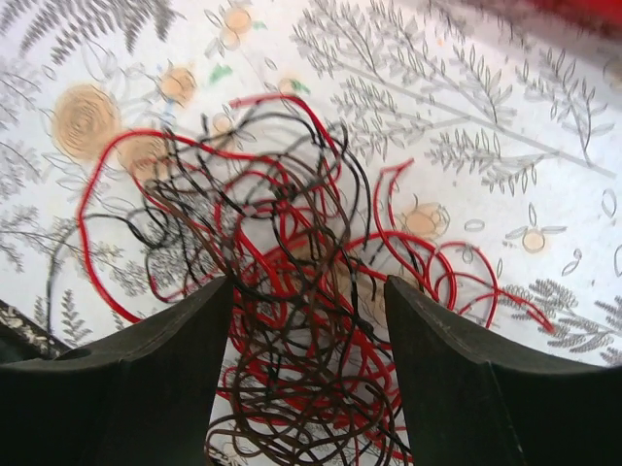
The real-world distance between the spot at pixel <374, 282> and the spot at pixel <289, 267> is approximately 4.2 centimeters.
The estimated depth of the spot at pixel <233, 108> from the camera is 18.8 centimeters.
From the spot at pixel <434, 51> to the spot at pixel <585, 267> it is 11.5 centimeters.
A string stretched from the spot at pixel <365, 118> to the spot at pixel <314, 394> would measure 13.3 centimeters.
